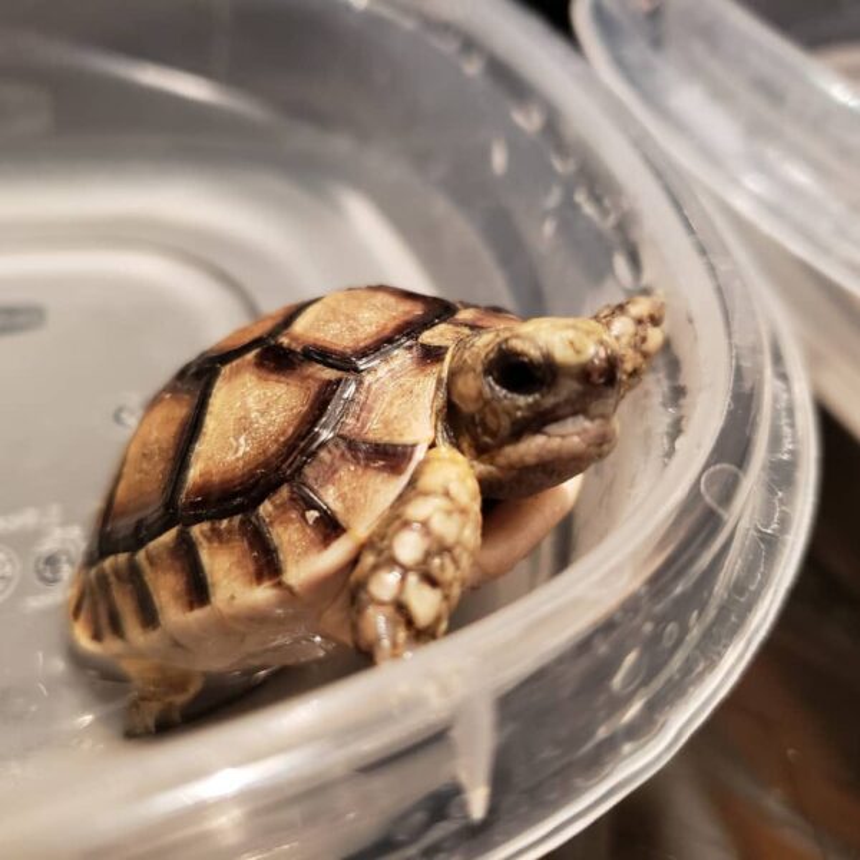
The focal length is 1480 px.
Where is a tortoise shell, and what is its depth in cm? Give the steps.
Position in the image: (265, 476)
Edges: (106, 652), (424, 295)
Size in pixels = sqrt((424 - 106)^2 + (652 - 295)^2) = 478 px
Actual size ≈ 4.6 cm
Distance from the camera = focal length * actual size / size in pixels = 1480 * 4.6 / 478 = 14.2 cm
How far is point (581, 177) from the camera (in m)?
0.188
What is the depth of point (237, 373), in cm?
14.9
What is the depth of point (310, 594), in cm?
13.4
